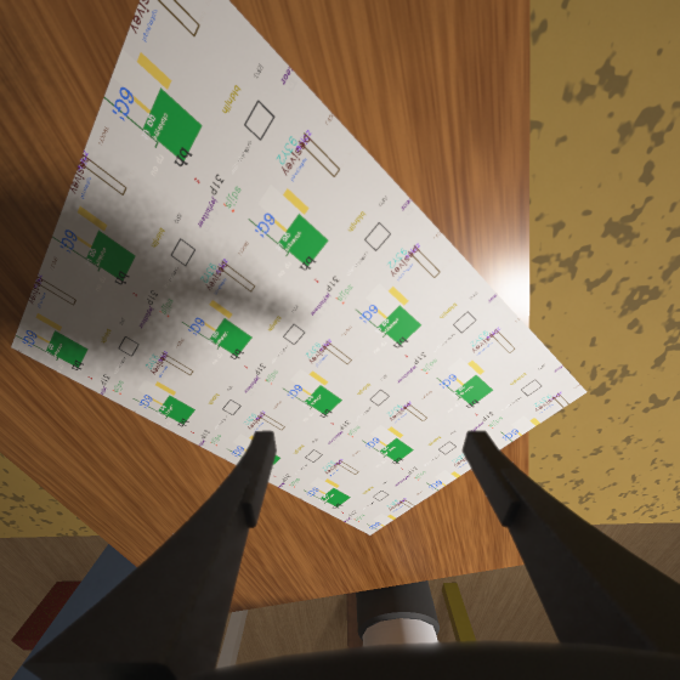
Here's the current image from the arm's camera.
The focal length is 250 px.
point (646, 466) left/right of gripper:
right
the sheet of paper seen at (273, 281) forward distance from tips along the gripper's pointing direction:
7.5 cm
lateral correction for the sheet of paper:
left: 4.6 cm
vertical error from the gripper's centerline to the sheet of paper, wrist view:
up: 3.8 cm
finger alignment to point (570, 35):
right: 8.0 cm / up: 13.3 cm
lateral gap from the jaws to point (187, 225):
left: 8.5 cm
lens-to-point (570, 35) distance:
10.0 cm
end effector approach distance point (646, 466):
7.7 cm
